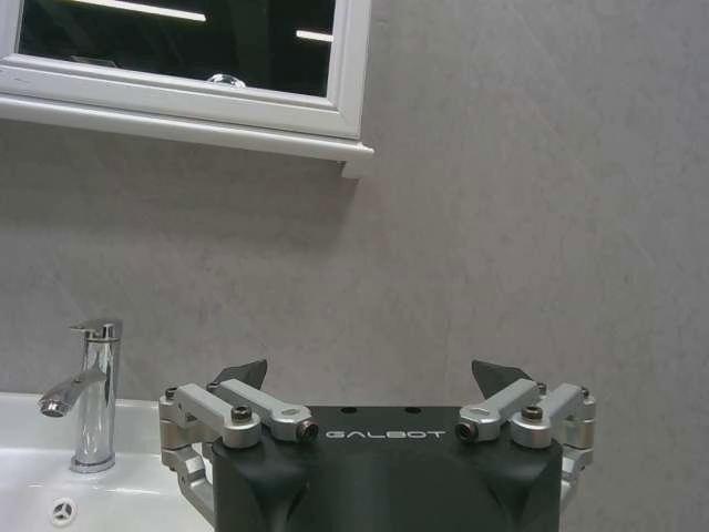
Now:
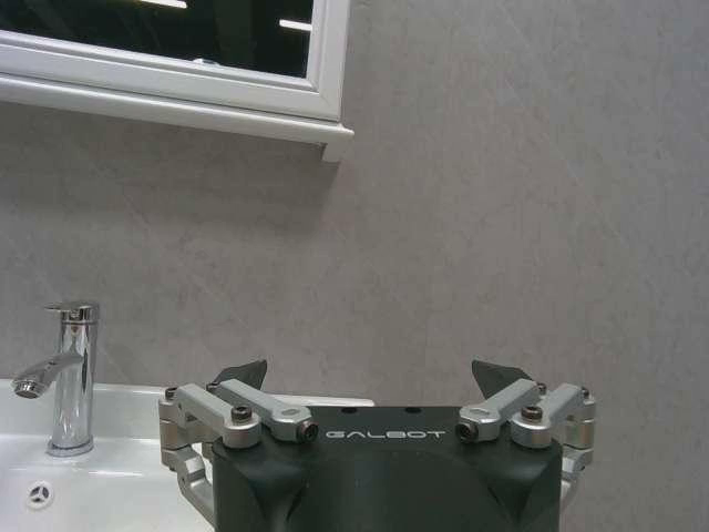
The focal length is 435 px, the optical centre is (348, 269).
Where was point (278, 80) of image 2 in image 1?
[297, 99]
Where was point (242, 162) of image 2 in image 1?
[261, 179]
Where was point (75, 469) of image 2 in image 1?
[97, 486]
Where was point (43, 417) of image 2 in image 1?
[67, 434]
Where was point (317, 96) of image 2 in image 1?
[336, 115]
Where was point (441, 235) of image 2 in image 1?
[461, 251]
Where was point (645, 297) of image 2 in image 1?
[671, 314]
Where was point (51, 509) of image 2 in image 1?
[73, 526]
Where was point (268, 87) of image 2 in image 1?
[289, 106]
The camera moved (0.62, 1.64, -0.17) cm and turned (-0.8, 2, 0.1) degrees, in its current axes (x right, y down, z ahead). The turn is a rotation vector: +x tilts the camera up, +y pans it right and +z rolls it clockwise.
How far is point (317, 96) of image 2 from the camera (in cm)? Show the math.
In image 1: (336, 115)
Lens distortion: small
With the camera's turn undone = (336, 115) rotated by (0.8, -2, -0.1) degrees = (320, 108)
Disparity in y = 108 - 96 = 12 px
Pixels from centre = 108 - 269 = -161 px
Depth = (focal length × move down - pixels from centre × move ahead) / disparity = (435 × 1.64 - (-161) × (-0.17)) / 12 = (713.4 - 27.37) / 12 = 686.03 / 12 = 57.2 cm
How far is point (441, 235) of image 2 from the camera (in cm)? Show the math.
In image 1: (461, 251)
Lens distortion: small
With the camera's turn undone = (461, 251) rotated by (0.8, -2, -0.1) degrees = (445, 245)
Disparity in y = 245 - 235 = 10 px
Pixels from centre = 245 - 269 = -24 px
Depth = (focal length × move down - pixels from centre × move ahead) / disparity = (435 × 1.64 - (-24) × (-0.17)) / 10 = (713.4 - 4.08) / 10 = 709.32 / 10 = 70.9 cm
